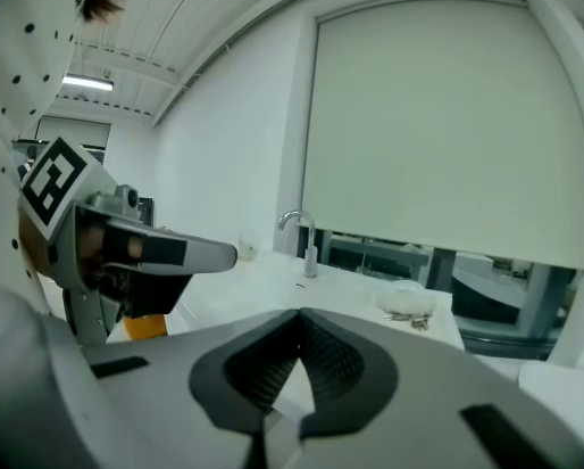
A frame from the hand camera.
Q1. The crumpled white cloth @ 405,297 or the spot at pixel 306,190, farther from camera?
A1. Probably the spot at pixel 306,190.

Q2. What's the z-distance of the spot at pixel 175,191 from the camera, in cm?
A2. It's about 174.4 cm away.

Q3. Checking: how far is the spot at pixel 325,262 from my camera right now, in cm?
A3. It's 142.7 cm away.

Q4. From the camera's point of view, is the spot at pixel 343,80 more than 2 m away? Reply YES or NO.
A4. NO.

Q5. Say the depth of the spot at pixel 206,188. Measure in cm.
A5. The depth is 126.7 cm.

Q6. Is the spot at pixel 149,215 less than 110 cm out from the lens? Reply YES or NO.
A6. NO.

